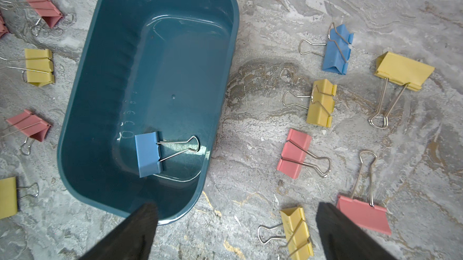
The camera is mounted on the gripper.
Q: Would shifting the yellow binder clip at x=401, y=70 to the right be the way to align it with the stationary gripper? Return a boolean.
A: false
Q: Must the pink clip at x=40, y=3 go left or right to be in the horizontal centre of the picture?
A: right
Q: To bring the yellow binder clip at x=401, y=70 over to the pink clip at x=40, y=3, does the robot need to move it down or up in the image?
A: up
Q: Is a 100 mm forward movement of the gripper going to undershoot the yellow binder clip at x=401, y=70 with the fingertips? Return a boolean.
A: true
